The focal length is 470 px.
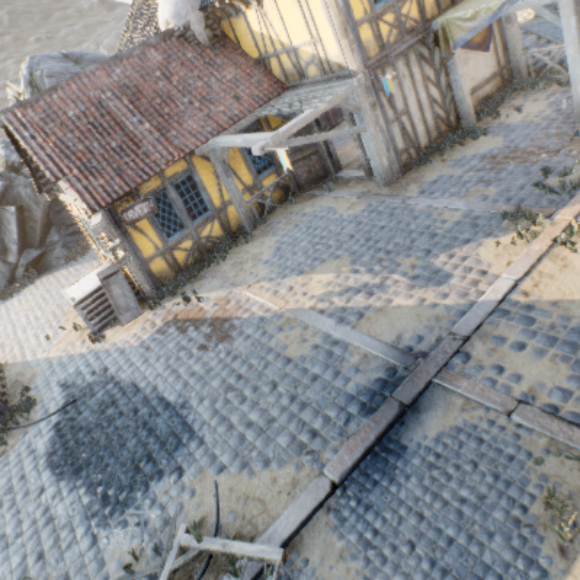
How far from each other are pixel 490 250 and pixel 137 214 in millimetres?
7572

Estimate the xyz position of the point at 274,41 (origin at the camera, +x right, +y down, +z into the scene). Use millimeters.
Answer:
(-449, -6731, 11887)

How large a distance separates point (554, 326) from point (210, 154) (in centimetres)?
856

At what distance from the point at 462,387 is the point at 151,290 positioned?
785 cm

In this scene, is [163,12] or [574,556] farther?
[163,12]

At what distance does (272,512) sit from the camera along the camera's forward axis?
20.8ft

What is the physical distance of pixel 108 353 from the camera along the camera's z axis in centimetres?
1084

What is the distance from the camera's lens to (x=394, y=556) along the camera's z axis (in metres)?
5.54

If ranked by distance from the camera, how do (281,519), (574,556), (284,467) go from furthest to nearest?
(284,467) → (281,519) → (574,556)

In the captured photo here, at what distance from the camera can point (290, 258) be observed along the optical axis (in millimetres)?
11241

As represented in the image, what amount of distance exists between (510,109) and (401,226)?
18.5 feet

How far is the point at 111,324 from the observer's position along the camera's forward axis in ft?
38.8

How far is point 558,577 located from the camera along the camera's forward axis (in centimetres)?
497

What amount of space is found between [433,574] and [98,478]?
5260 millimetres

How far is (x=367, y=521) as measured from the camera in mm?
5907

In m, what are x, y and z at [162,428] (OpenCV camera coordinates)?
(-2.28, 2.37, 8.23)

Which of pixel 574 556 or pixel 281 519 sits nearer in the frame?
pixel 574 556

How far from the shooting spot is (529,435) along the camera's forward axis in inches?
239

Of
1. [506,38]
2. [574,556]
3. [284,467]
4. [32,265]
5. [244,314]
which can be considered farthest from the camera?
[32,265]

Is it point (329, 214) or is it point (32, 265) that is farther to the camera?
point (32, 265)

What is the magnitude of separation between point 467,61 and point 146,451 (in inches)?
499

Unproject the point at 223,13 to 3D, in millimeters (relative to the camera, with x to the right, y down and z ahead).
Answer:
(-1912, -7904, 12280)

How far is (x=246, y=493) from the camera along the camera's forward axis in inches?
263
